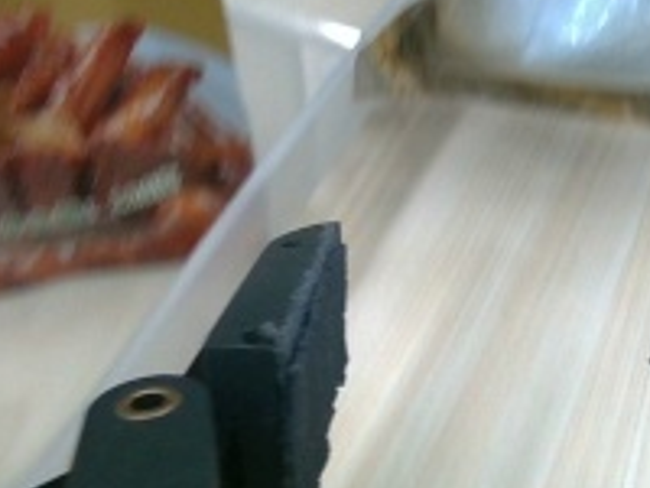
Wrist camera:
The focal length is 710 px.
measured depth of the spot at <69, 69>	154 mm
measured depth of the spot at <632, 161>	244 mm
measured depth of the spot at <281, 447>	74 mm
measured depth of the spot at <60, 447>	188 mm
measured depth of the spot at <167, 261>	211 mm
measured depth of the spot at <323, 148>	225 mm
